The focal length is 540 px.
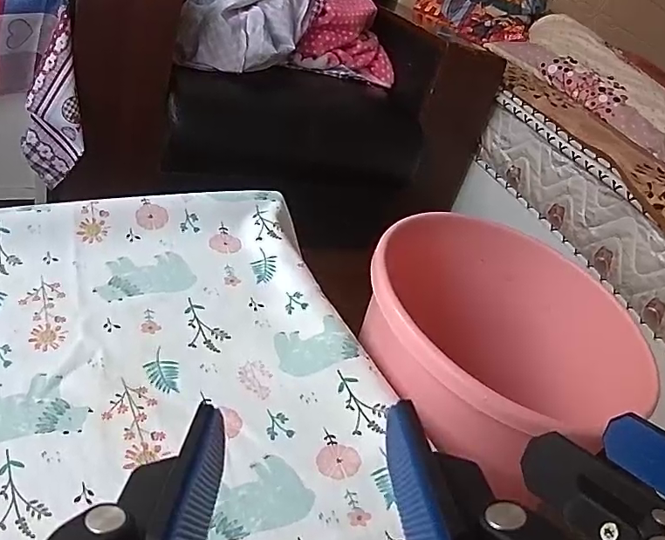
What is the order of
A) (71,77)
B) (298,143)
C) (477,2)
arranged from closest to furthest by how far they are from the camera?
1. (71,77)
2. (298,143)
3. (477,2)

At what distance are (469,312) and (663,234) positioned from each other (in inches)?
24.16

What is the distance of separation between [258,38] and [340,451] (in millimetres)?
923

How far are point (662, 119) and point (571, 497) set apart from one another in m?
1.296

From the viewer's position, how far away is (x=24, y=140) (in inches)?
32.87

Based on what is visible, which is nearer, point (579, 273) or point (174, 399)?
point (174, 399)

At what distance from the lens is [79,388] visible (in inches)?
9.66

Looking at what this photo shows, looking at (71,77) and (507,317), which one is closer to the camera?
(507,317)

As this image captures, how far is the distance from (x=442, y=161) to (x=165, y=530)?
1.233m

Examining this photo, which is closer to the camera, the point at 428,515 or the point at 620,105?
the point at 428,515

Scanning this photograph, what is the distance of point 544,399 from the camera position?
44.5 centimetres

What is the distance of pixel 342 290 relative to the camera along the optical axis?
1.156m

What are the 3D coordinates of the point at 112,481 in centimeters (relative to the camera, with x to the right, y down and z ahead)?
(-9.8, 9.5, 21.3)

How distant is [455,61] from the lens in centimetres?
107.7

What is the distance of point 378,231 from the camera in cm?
128.3

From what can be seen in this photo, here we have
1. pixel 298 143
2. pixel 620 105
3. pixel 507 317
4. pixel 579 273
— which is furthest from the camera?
pixel 620 105

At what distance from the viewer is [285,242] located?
0.376 m

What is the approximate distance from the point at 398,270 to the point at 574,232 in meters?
0.791

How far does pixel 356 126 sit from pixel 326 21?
10.41 inches

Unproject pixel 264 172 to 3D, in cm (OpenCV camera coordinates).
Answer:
(-13.3, -19.3, 104.5)

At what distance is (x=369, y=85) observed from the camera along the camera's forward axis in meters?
1.204

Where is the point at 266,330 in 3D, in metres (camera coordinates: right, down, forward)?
(-0.039, 0.036, 0.318)

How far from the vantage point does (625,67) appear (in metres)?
1.267
